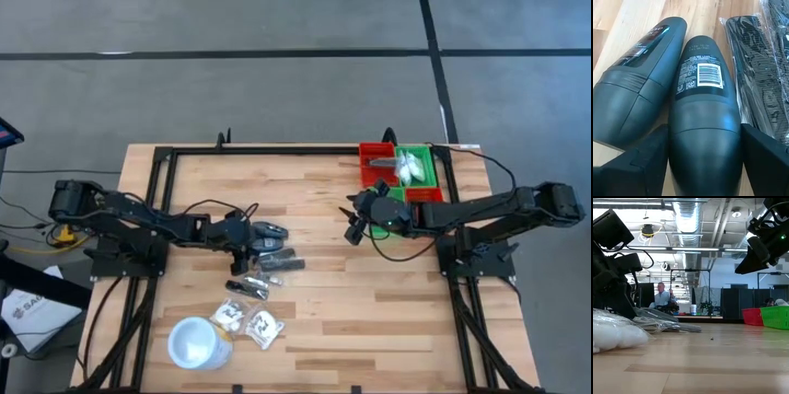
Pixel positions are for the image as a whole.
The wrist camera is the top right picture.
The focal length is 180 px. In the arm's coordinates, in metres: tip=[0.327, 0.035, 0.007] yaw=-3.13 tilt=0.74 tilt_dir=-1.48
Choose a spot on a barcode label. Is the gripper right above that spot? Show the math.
Barcode label: pixel (710, 75)
Where the gripper would land: (707, 130)
Offset right in the image ≈ 0.002 m
Offset up in the image ≈ 0.030 m
Image right, in the arm's axes = (cos(yaw), sin(yaw)) = (cos(-3.13), sin(-3.13)) = (-1.000, -0.012)
Image up, in the arm's axes = (-sin(yaw), cos(yaw)) = (0.012, -1.000)
Move = offset right × image right + offset up × image up = 0.002 × (-1.000, -0.012) + 0.030 × (0.012, -1.000) = (-0.002, -0.030) m
Goal = tip + move = (0.327, 0.035) + (-0.002, -0.030) = (0.325, 0.005) m
Length of the move = √((-0.002)² + (-0.030)²) = 0.030 m
Lined up (within 0.02 m)? 0.030 ≥ 0.02, so no
